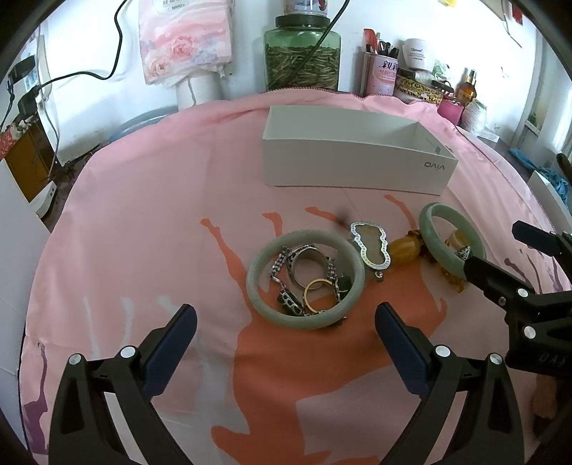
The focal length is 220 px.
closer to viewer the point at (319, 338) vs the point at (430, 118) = the point at (319, 338)
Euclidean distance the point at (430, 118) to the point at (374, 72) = 13.5 cm
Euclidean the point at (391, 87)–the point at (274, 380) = 45.8 cm
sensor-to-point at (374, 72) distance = 28.1 cm
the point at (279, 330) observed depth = 11.5 cm
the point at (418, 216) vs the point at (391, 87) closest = the point at (418, 216)
